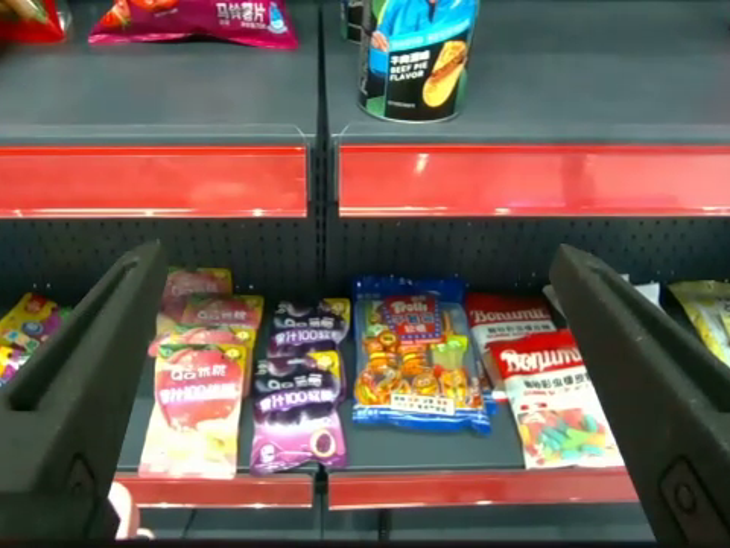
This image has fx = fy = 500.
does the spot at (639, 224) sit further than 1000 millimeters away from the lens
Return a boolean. False
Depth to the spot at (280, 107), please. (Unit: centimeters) 30.5 centimeters.
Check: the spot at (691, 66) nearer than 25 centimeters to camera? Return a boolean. False
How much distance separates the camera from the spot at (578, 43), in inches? 16.3 inches.
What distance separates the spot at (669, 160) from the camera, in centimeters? 28.8 centimeters.
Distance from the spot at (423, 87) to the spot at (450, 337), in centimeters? 43.8 centimeters.
